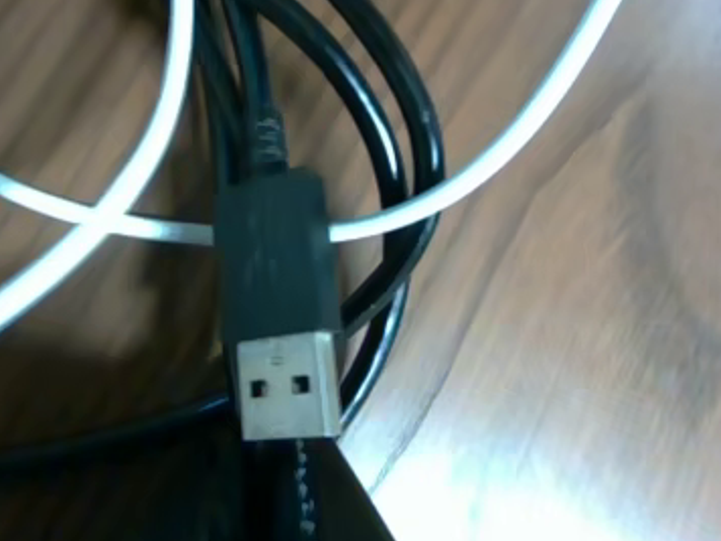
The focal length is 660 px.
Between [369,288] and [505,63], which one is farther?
[505,63]

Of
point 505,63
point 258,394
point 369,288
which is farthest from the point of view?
point 505,63

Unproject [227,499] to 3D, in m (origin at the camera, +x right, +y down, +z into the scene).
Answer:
(-0.015, 0.026, 0.075)

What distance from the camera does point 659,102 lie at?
5.65 inches

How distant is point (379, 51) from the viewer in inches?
3.69

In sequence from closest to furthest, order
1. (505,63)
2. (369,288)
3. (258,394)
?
(258,394)
(369,288)
(505,63)

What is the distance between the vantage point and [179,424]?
9.4 cm

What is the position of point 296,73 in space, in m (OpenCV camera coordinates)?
(-0.011, -0.034, 0.111)

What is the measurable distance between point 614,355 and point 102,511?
9.5cm

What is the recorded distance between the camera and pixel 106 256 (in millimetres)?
96

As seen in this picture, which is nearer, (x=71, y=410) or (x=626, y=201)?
(x=71, y=410)

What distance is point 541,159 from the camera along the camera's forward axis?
0.130 meters

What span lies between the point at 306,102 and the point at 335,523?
70 mm

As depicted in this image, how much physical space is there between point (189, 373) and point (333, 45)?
0.053 meters

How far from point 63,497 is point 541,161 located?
0.332 feet

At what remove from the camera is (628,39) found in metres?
0.142

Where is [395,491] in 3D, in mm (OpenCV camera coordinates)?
(5, 36, 112)

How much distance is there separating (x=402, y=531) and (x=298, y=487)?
0.137 ft

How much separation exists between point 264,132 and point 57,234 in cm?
3.6

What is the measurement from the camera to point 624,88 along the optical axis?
0.140 meters

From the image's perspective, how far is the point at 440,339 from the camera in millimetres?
118

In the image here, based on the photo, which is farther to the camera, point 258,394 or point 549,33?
point 549,33

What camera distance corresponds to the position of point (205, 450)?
83 mm
